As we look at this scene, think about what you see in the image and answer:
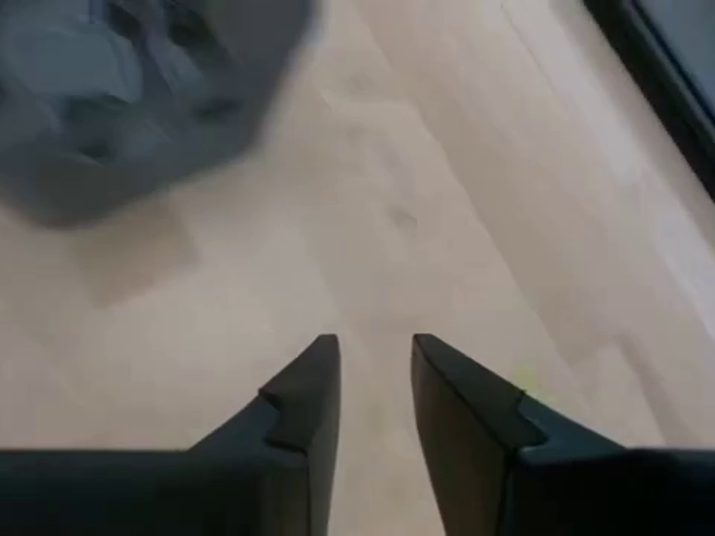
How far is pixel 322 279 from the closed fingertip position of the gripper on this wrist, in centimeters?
12.4

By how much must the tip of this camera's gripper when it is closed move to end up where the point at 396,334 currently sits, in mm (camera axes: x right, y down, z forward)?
(15, 13, 125)

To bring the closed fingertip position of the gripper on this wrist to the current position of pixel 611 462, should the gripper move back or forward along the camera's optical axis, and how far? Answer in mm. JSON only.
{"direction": "back", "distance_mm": 67}

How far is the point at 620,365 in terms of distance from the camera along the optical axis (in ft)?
0.873

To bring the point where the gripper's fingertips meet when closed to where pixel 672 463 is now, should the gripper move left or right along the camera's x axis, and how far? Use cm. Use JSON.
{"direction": "right", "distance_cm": 2.0}

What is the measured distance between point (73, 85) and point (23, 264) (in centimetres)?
8.7

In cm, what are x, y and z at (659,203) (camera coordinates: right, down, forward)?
(18.4, -4.0, 30.7)

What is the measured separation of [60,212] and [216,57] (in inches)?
4.23

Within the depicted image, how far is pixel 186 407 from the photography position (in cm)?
19.8

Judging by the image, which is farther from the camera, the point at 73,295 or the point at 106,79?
the point at 106,79

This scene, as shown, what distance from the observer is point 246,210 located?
229 mm

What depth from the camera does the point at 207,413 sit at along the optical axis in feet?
0.657

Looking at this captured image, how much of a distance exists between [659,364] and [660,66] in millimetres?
190

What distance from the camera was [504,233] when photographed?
268 mm

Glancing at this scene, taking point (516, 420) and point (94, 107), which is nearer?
point (516, 420)

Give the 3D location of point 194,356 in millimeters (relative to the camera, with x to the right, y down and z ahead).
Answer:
(-70, 38, 205)

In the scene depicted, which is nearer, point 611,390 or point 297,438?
point 297,438

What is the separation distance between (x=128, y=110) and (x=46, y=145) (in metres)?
0.039

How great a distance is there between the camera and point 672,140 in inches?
12.79

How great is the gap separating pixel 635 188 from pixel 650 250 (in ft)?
0.131

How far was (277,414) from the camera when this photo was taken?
0.068 m

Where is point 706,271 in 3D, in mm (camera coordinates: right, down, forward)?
(209, 2, 302)

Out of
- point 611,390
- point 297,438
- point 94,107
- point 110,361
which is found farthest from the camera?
point 611,390

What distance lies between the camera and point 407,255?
247mm

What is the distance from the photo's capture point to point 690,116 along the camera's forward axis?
1.041 ft

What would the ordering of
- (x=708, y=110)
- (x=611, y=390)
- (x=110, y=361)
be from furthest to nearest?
(x=708, y=110), (x=611, y=390), (x=110, y=361)

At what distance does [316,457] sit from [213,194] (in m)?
0.182
